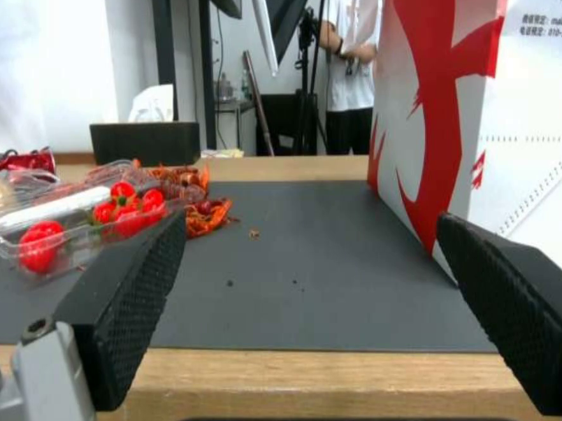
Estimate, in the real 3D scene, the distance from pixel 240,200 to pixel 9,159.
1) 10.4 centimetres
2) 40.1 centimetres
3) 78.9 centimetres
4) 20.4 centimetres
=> 2)
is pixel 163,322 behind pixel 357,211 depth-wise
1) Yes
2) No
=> 2)
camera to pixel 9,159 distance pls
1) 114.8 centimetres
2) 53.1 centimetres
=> 2)
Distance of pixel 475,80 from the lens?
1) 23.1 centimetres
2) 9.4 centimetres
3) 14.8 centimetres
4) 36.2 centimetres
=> 1)
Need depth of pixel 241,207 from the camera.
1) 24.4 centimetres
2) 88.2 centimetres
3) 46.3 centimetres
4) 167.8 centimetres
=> 3)
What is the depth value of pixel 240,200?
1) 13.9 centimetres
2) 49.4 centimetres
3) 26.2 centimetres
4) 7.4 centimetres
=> 2)
